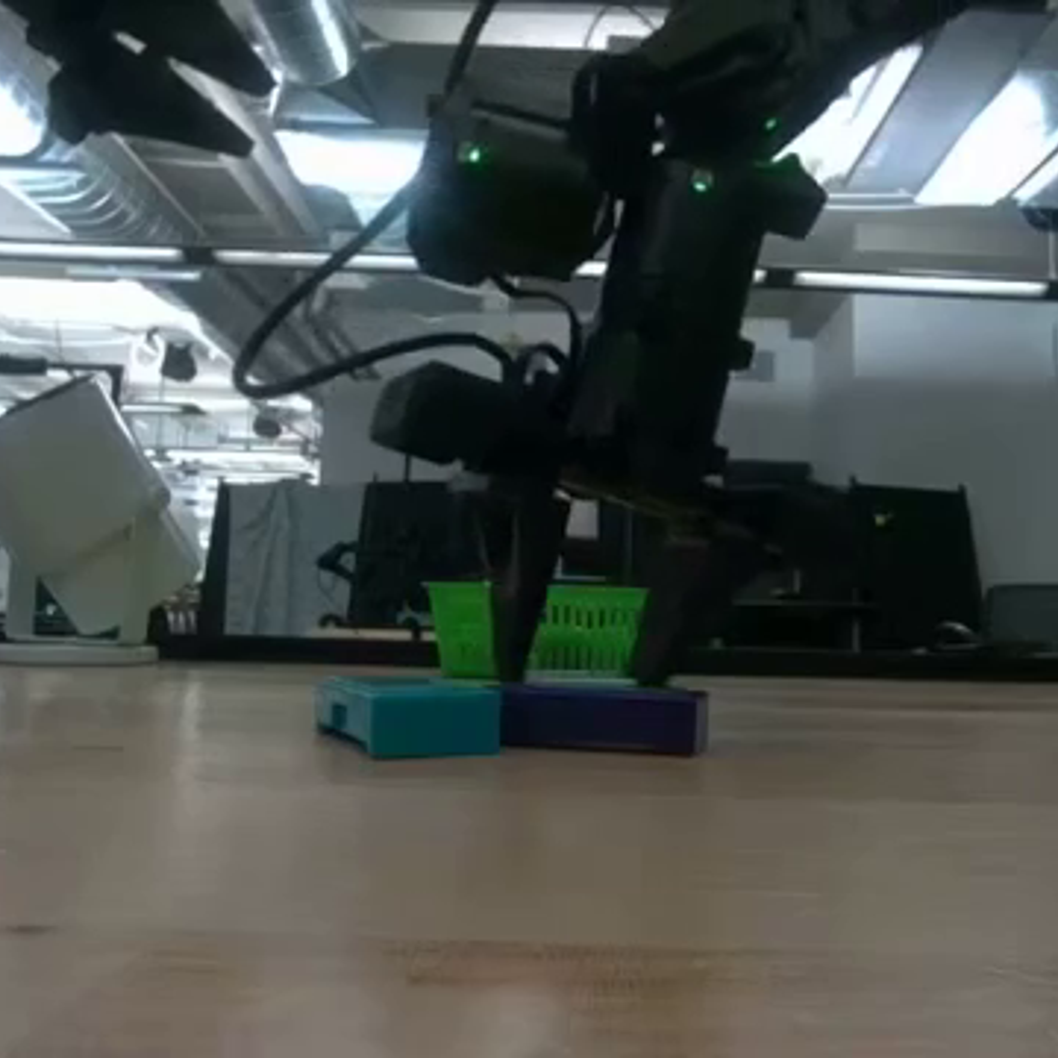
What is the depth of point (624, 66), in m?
0.344
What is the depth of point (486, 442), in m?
0.311
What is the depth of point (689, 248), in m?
0.347
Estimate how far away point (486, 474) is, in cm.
32.5
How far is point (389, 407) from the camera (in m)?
0.331
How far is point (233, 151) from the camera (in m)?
0.510
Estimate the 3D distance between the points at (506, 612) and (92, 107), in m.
0.378
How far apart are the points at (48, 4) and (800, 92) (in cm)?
34.0
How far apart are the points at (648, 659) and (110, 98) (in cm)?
39.8
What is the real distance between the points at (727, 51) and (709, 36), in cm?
0.9
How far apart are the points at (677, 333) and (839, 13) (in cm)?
13.6
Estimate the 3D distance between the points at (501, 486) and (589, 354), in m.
0.072
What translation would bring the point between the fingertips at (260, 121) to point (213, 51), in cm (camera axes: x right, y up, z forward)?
-0.6, 1.3, -4.6
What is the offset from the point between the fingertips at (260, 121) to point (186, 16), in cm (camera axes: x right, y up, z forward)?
-1.6, 2.7, -5.2
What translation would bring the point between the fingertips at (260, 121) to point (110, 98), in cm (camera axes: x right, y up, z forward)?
-7.5, 1.0, -0.4
